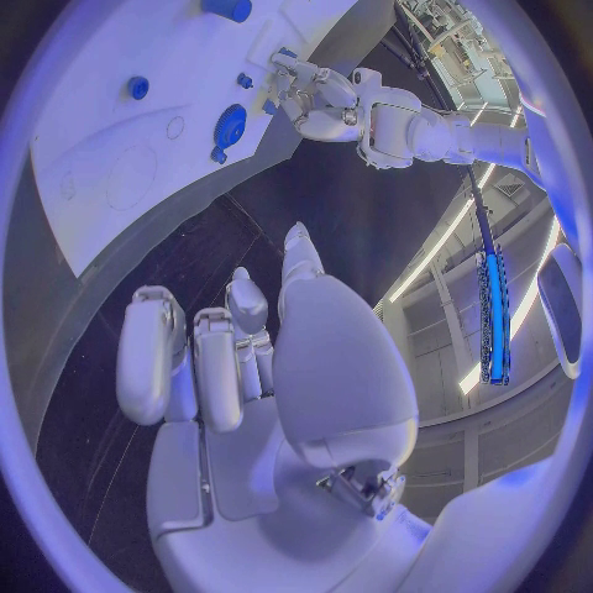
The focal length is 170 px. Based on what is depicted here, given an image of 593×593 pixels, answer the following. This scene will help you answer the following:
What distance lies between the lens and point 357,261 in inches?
46.93

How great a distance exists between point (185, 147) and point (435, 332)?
324.1 centimetres

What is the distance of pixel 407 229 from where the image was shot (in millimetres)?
1001

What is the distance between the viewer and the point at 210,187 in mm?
295

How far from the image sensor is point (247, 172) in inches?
16.26

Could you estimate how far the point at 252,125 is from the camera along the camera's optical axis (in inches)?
9.95

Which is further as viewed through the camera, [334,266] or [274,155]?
[334,266]

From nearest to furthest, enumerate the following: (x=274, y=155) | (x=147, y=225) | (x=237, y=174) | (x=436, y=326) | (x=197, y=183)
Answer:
1. (x=147, y=225)
2. (x=197, y=183)
3. (x=237, y=174)
4. (x=274, y=155)
5. (x=436, y=326)

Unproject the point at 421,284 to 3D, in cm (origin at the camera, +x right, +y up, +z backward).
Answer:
(225.4, 15.5, -235.7)

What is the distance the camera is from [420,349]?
2.27 metres

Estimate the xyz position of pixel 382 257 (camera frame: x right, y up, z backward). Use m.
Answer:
(0.692, 0.233, -1.144)

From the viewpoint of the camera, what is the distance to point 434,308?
7.154 ft

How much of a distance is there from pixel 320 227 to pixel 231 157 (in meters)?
0.91

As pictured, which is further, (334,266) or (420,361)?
(420,361)

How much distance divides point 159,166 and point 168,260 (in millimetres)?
750

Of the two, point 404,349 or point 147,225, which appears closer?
point 147,225

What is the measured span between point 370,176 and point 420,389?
9.051 feet

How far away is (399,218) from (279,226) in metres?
0.86

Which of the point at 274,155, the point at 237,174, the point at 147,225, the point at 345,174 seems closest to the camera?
the point at 147,225

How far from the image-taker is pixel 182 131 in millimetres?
130

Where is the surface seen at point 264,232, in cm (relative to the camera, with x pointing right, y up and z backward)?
(-19.2, 37.4, -119.2)

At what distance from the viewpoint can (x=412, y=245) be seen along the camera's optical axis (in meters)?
1.05

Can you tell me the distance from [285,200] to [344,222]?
0.41 m
